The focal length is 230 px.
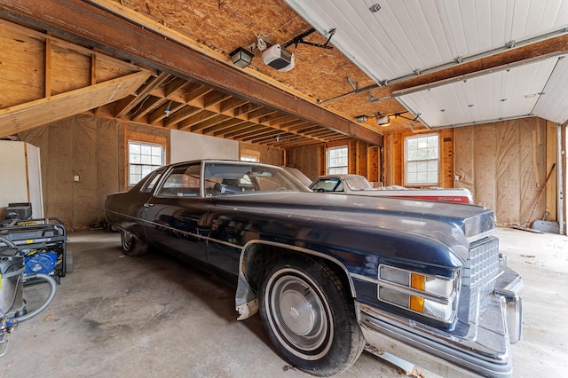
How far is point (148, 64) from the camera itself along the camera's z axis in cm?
310

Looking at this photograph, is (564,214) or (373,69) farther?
(564,214)

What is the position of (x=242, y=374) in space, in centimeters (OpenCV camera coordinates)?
(-25, 111, 141)

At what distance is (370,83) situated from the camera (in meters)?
4.62

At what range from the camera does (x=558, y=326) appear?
1.96m

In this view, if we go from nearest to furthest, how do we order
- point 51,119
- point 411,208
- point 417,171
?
point 411,208
point 51,119
point 417,171

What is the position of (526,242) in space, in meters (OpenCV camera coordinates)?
(5.21, 1.15, 5.04)

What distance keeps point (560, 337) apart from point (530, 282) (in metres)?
1.38

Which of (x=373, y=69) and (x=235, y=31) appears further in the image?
(x=373, y=69)

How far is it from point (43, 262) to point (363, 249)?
3293 mm

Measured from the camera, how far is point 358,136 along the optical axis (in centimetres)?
789

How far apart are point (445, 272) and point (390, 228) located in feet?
0.88

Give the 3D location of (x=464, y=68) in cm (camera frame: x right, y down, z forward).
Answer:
(311, -207, 404)

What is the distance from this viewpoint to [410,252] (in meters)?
1.00

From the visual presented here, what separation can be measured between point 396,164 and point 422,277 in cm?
886

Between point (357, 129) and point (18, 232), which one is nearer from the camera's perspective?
point (18, 232)

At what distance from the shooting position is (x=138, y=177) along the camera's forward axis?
743 centimetres

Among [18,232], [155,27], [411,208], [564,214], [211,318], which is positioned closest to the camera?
[411,208]

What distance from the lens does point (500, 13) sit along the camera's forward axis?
2.49 metres

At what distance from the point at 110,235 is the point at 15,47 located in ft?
13.7

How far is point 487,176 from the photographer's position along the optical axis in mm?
7363

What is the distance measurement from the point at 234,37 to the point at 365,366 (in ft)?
12.6

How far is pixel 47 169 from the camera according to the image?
5.93 metres
